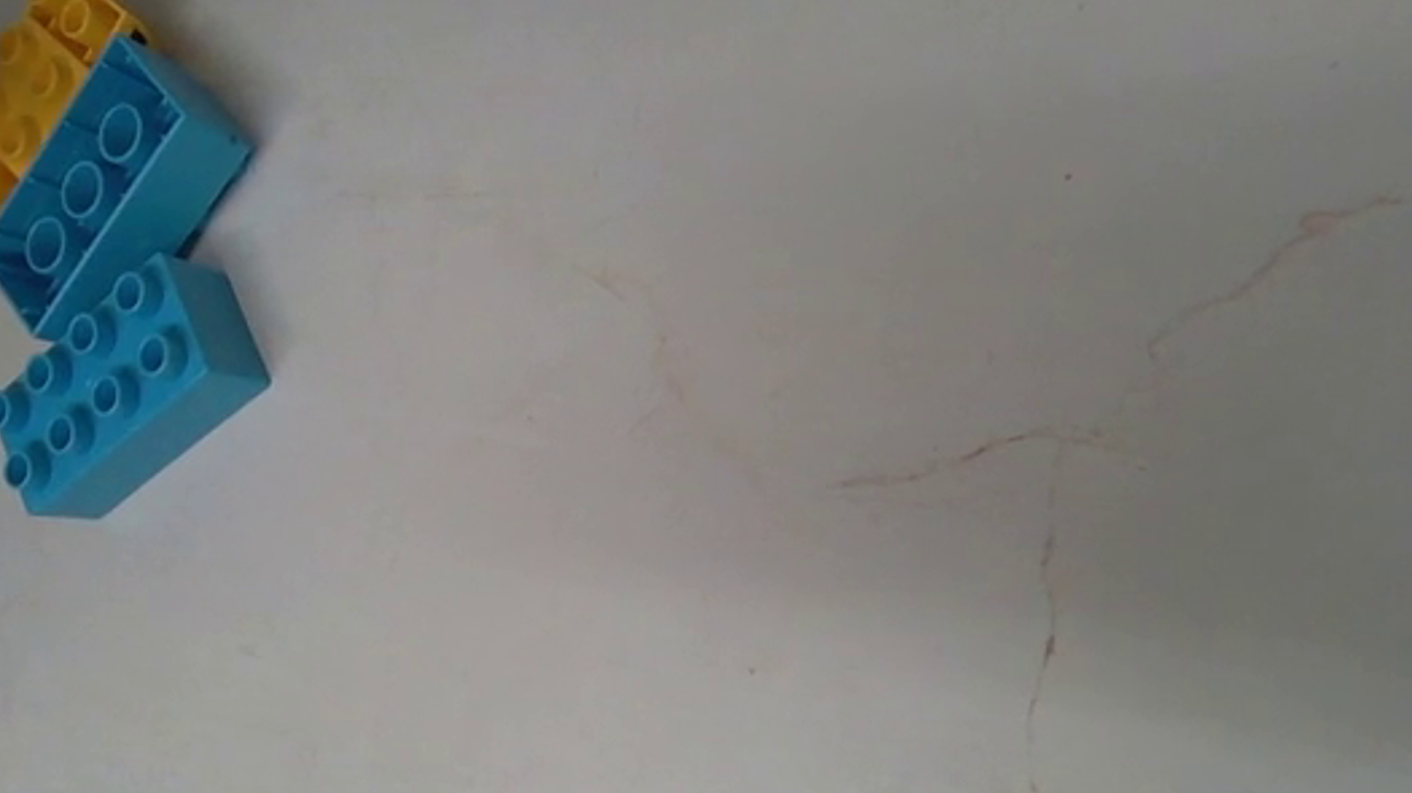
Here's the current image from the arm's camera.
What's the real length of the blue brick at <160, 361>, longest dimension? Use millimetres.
That's around 69 millimetres.
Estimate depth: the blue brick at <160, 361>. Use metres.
About 0.233 metres from the camera.
